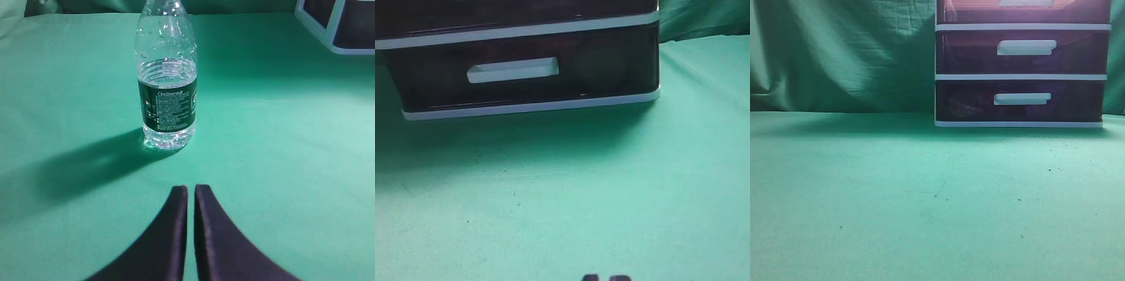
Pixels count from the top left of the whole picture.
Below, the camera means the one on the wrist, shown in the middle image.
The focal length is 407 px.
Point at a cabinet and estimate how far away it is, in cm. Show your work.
Position in the image: (529, 101)
Opposite edges: (384, 59), (659, 59)
Size in the image = 659 − 384 = 275 px
True size ≈ 31.9 cm
Distance from the camera = focal length × true size / size in the image = 407 × 31.9 / 275 = 47.2 cm
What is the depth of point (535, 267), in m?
0.306
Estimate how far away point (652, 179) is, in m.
0.375
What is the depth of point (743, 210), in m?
0.332
